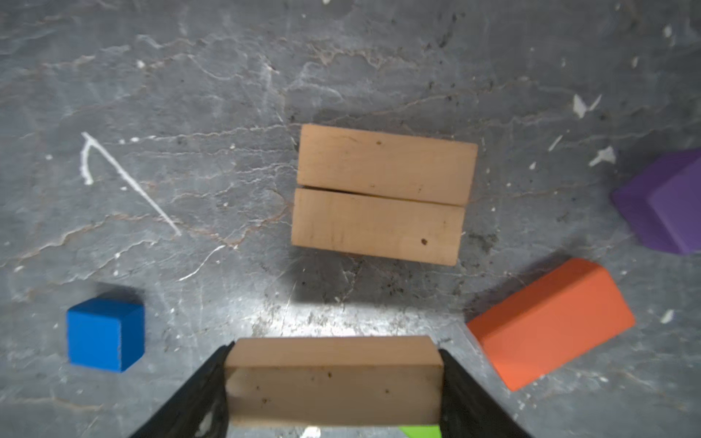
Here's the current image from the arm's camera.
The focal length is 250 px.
What is the longest measurement of the separate tan bar at pixel <349, 160>?
A: 11 millimetres
B: 74 millimetres
C: 39 millimetres
D: 21 millimetres
B: 74 millimetres
Looking at this photo, what's the depth of the separate tan bar at pixel <349, 160>?
A: 200 millimetres
B: 30 millimetres
C: 106 millimetres
D: 57 millimetres
C: 106 millimetres
